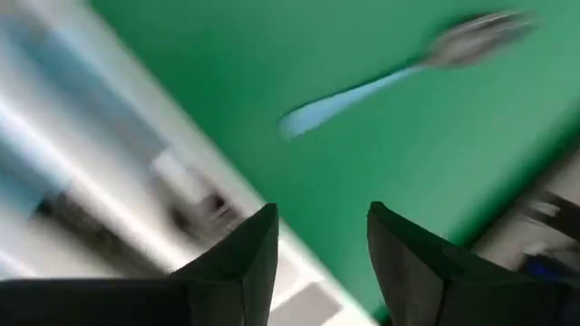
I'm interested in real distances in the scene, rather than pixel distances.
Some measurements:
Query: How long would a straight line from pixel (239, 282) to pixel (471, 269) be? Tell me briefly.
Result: It's about 4.9 centimetres.
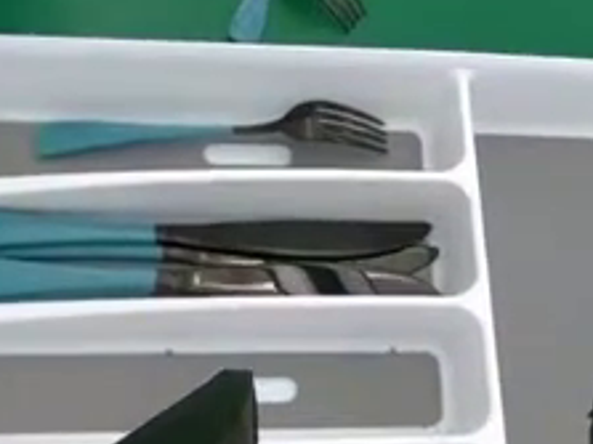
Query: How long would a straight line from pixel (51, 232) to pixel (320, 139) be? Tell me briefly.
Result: It's about 13.2 centimetres.
